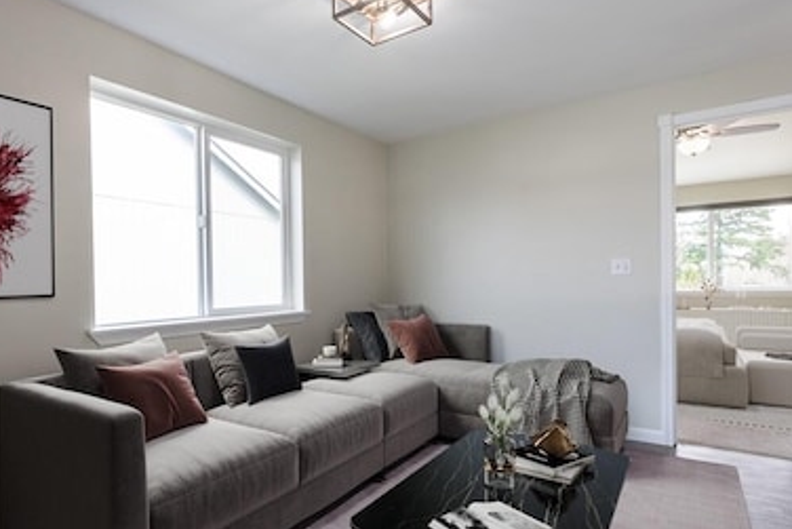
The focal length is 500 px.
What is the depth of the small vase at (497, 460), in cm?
189.4
